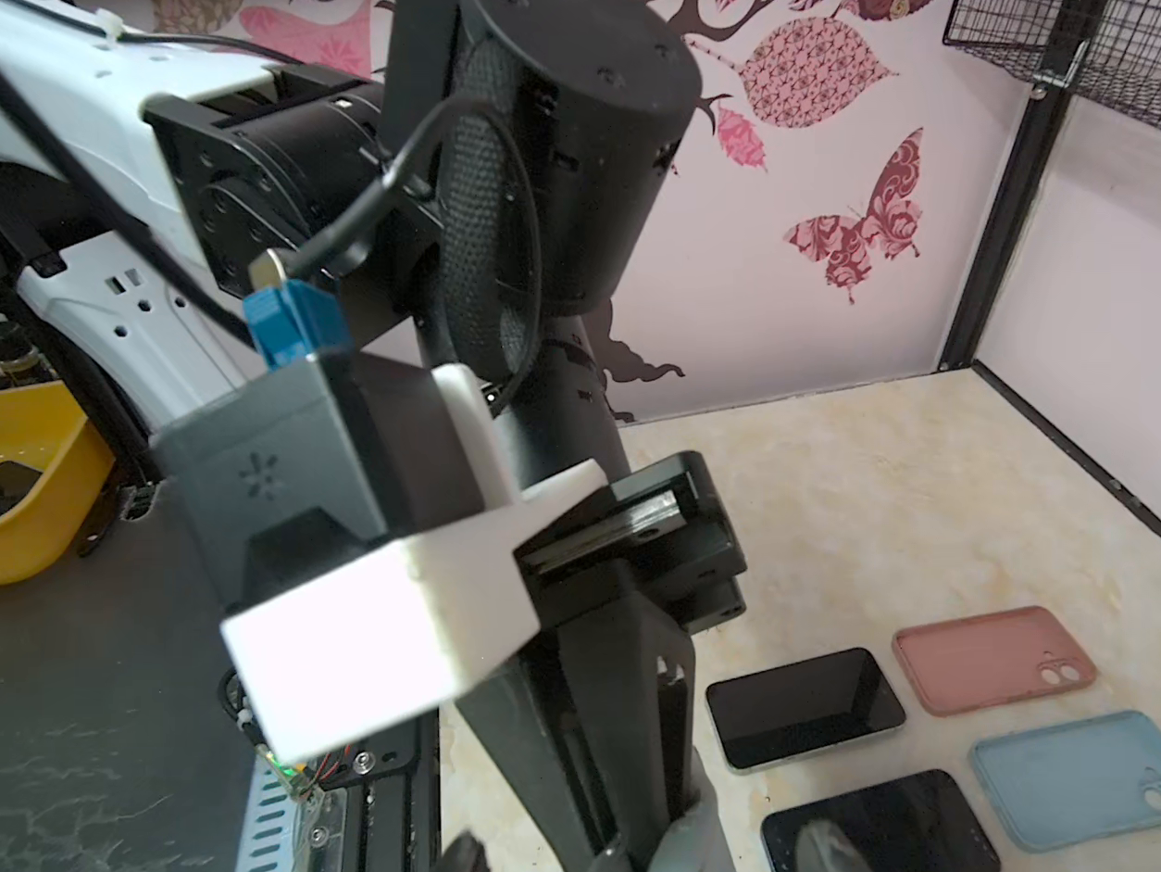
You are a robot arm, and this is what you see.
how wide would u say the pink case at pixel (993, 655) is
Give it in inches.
3.0 inches

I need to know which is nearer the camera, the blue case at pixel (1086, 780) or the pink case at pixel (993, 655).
the blue case

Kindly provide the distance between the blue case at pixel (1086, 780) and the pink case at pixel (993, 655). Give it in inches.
4.1 inches

